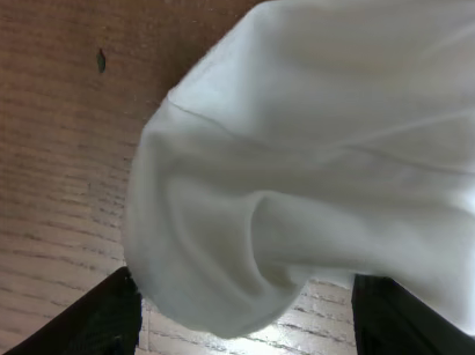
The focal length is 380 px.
[INFO] offset from gripper axis to the white fabric near 372,143: right by 38mm; up by 29mm
[INFO] the white fabric near 372,143 camera distance: 103mm
